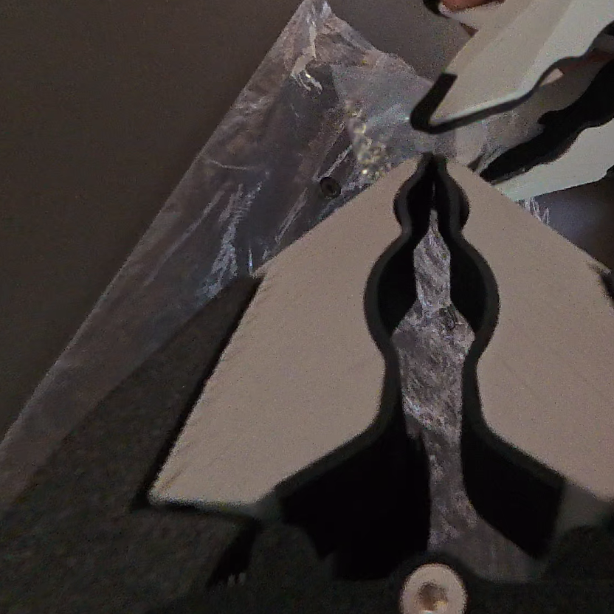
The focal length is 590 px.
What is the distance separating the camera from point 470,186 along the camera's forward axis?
112 mm

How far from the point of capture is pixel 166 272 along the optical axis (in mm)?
194

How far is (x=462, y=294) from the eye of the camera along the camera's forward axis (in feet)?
0.349

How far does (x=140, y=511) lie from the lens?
0.072 m

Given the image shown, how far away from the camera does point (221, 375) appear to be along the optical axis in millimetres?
84

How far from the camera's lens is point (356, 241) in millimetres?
102

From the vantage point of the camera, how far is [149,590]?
65 mm

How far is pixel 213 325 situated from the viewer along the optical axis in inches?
3.62
